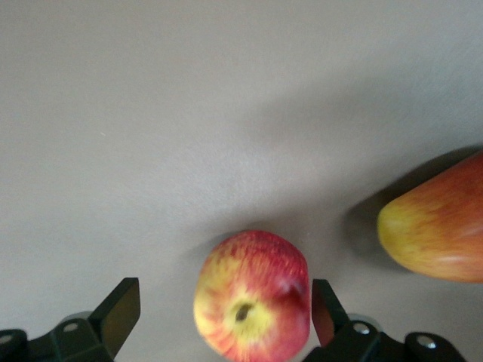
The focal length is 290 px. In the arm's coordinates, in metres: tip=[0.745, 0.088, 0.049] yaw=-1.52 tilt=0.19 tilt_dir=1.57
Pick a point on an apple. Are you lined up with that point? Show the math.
Apple: pixel (253, 296)
Where the gripper would land: (225, 294)
Gap right in the picture ~ 0.017 m
Gap up in the picture ~ 0.006 m
Picture right, in the arm's axes = (cos(yaw), sin(yaw)) = (cos(-1.52), sin(-1.52)) = (0.051, -0.999)
Picture up, in the arm's axes = (-sin(yaw), cos(yaw)) = (0.999, 0.051)
Move = gap right * picture right + gap up * picture up = 0.017 * (0.051, -0.999) + 0.006 * (0.999, 0.051) = (0.007, -0.017) m
Target = tip + move = (0.745, 0.088) + (0.007, -0.017) = (0.752, 0.071) m
Length of the move = sqrt(0.007**2 + (-0.017)**2) = 0.018 m
Lined up (within 0.02 m)? 0.018 < 0.02, so yes
